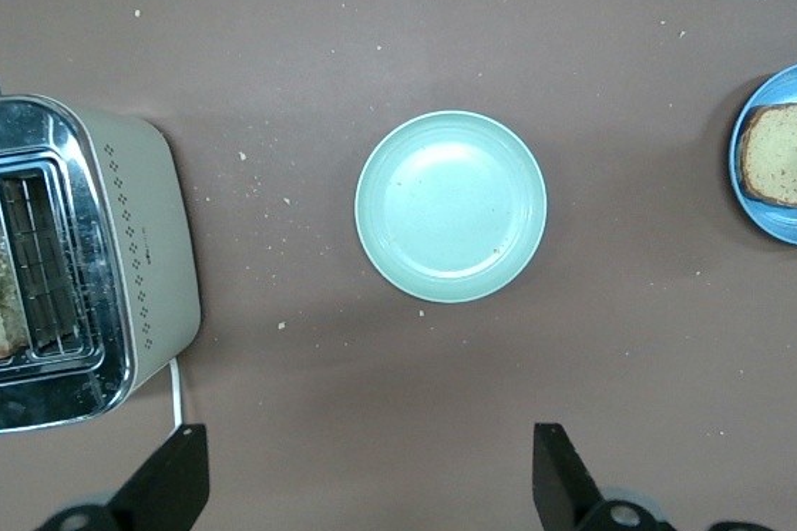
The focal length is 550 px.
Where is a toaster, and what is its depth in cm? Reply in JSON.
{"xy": [71, 188], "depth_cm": 39.6}
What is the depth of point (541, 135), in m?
0.59
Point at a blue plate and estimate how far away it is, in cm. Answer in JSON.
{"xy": [451, 205], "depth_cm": 58.9}
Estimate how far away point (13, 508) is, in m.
0.60
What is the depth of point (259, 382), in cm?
60.2
